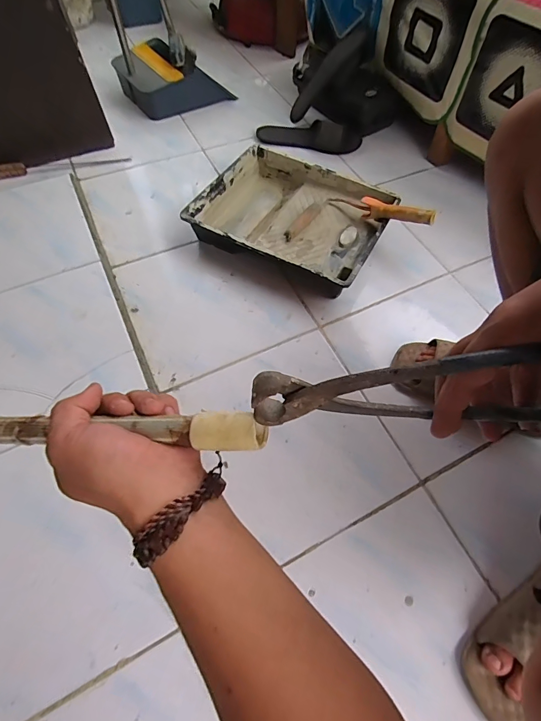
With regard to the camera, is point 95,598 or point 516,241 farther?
point 95,598

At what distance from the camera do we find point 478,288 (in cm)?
71.7

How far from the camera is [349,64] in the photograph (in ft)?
3.110

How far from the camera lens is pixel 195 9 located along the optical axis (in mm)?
1422

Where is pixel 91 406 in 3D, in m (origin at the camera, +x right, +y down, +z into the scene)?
(-0.117, 0.029, 0.271)

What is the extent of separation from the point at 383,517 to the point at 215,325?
41.0cm

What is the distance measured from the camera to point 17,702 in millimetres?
439

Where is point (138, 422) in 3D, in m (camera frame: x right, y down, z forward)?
(-0.084, 0.039, 0.264)

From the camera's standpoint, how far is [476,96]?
0.742m

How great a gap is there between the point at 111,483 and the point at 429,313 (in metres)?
0.621

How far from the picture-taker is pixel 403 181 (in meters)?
0.891

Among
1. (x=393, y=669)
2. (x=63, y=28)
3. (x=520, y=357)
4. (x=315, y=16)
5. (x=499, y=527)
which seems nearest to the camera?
(x=520, y=357)

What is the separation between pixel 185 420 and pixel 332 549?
361mm

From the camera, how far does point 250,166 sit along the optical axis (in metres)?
0.855

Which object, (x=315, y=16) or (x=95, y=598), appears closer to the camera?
(x=95, y=598)

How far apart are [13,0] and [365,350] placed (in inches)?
36.27

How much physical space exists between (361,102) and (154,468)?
1.086 metres

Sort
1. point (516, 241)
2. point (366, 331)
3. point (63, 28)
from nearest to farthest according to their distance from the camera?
point (516, 241), point (366, 331), point (63, 28)

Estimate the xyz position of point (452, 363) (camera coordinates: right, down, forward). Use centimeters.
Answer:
(10.0, 0.1, 20.6)

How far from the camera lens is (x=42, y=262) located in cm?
76.2

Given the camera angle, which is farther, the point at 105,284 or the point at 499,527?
the point at 105,284

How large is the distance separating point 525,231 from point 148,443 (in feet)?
1.346

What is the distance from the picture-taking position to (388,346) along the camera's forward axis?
67.4cm
